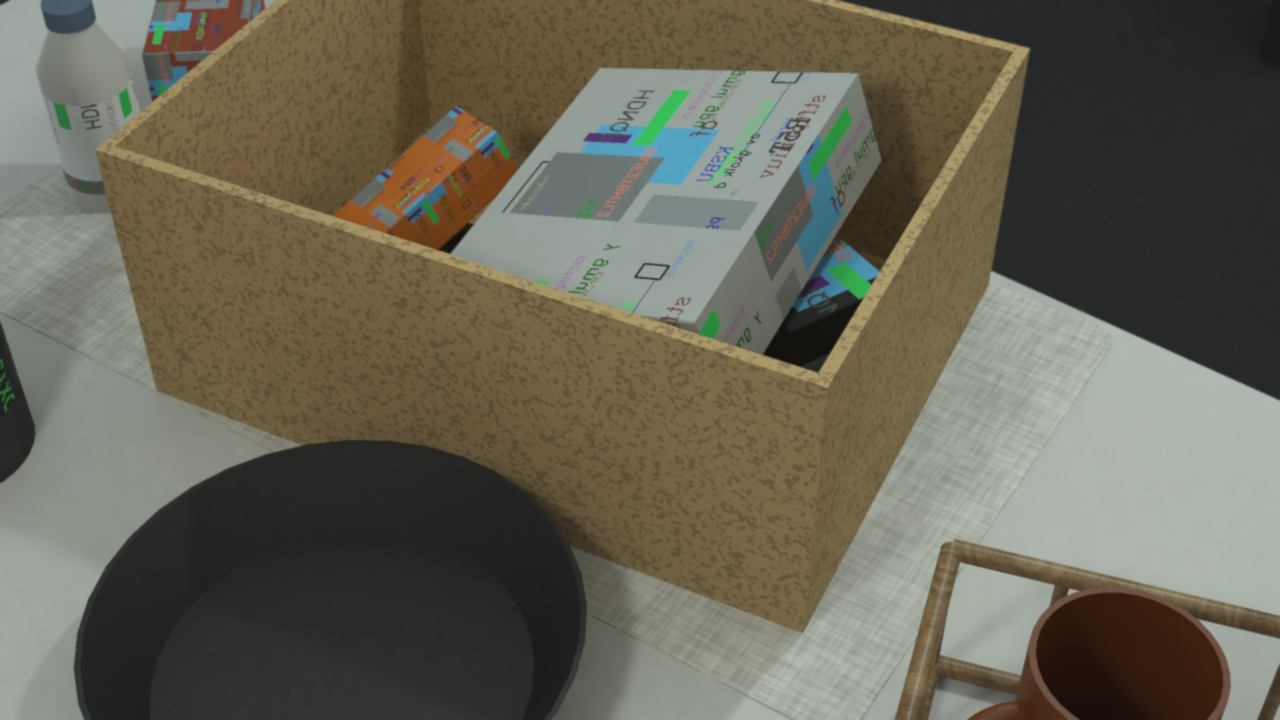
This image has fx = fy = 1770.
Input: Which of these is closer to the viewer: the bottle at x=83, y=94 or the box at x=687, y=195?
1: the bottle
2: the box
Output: 2
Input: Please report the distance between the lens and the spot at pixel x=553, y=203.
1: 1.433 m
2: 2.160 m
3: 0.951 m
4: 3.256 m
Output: 3
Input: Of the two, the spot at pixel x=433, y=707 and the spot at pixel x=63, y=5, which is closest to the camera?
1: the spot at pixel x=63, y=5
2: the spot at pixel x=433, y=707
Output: 2
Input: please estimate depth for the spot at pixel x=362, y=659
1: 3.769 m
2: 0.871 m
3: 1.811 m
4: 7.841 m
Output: 2
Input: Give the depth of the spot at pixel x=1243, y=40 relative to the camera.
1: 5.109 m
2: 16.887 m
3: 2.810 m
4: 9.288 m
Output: 3
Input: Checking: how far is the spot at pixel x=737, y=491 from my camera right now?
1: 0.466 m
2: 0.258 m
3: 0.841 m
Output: 3
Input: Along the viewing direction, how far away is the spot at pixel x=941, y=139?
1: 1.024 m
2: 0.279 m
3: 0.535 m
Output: 1
